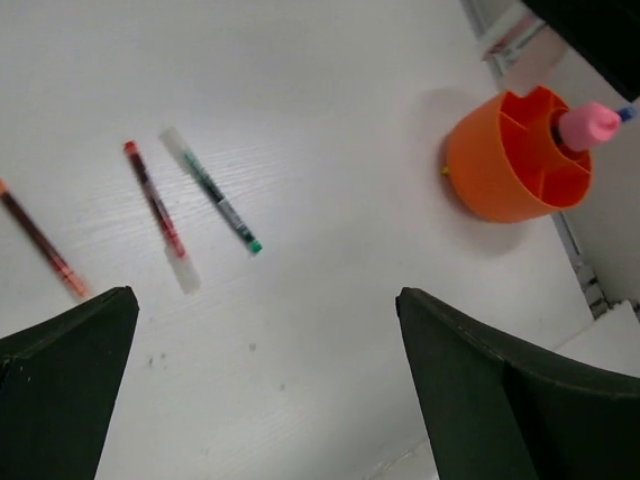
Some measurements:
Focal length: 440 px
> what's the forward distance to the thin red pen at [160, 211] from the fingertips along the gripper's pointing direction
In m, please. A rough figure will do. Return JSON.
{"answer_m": 0.19}
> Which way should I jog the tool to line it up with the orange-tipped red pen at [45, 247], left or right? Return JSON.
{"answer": "left"}
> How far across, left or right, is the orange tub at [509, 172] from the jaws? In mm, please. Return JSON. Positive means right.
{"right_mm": 237}
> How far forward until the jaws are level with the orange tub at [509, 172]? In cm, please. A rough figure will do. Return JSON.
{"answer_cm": 26}
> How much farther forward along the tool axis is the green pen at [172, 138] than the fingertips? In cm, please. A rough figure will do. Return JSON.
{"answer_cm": 25}
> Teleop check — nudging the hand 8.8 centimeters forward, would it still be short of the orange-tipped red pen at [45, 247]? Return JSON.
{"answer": true}
